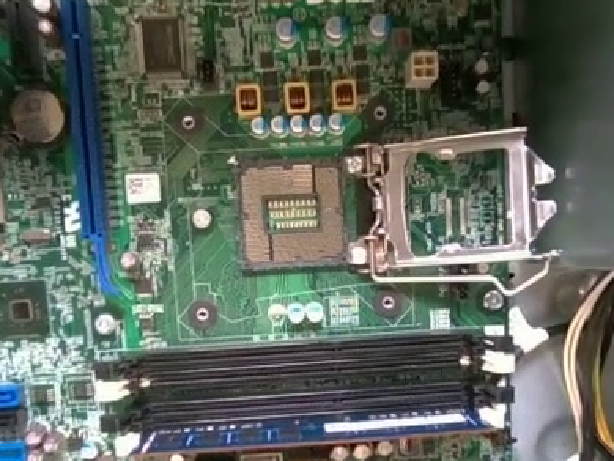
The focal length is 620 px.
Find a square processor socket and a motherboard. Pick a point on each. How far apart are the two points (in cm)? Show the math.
Square processor socket: pixel (290, 200), depth ≈ 24.7 cm
Motherboard: pixel (137, 129), depth ≈ 24.3 cm
Offset across the image ≈ 6.6 cm
Depth offset = 24.7 - 24.3 = 0.4 cm
Distance = √(offset across the image² + depth offset²) = √(6.6² + 0.4²) = 6.6 cm
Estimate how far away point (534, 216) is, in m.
0.23
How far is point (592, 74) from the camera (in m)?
0.20
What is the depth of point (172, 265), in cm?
24.9
